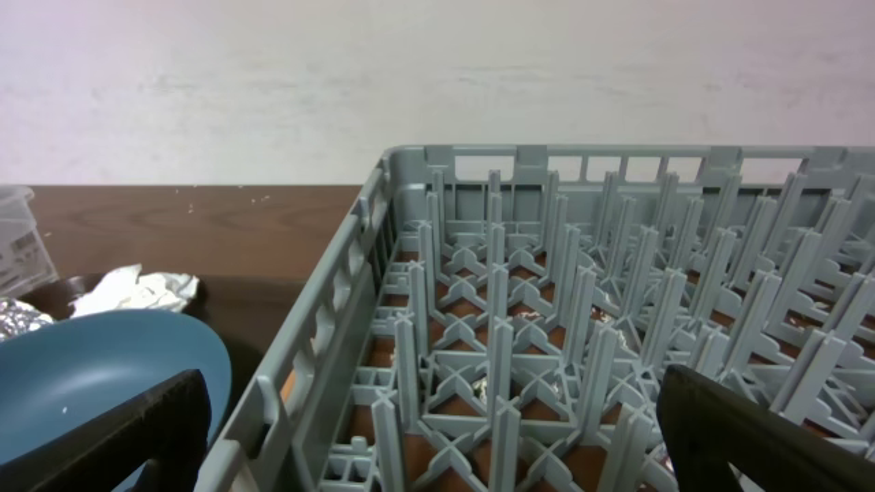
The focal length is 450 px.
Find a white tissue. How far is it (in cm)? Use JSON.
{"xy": [126, 291], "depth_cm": 38.3}
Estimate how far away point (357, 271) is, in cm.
32.6
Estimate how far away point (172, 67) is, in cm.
57.0
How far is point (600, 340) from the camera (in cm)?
22.5
